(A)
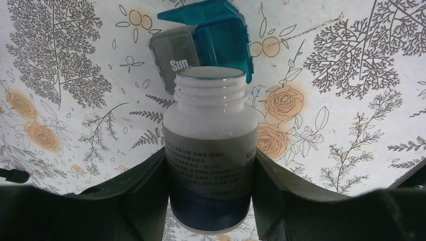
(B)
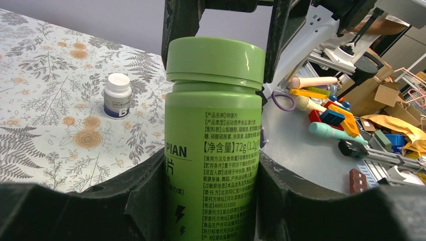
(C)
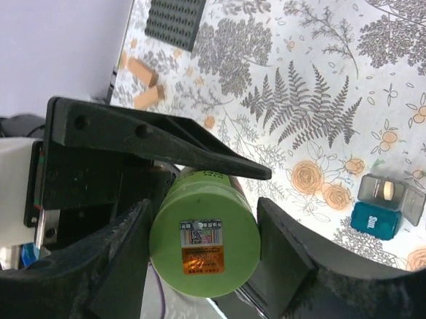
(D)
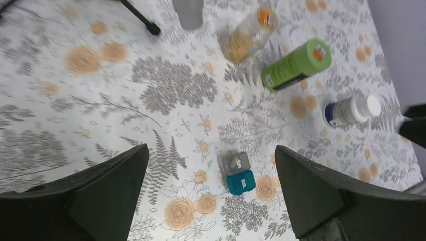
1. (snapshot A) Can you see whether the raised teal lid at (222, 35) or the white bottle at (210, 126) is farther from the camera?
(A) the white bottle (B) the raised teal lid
B
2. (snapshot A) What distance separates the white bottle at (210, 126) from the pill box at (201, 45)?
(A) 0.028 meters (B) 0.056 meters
B
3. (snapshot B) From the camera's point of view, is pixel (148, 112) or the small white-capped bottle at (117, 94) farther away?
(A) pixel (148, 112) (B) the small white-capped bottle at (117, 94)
A
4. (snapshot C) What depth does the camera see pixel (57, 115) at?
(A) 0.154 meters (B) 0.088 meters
A
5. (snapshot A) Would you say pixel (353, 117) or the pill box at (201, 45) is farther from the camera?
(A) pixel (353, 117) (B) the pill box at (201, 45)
A
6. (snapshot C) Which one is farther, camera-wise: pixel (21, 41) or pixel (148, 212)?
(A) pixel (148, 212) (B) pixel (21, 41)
B
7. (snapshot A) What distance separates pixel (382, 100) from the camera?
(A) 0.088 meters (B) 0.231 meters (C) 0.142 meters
C
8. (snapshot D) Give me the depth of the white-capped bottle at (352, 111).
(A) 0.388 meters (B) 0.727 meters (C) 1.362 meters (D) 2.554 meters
A
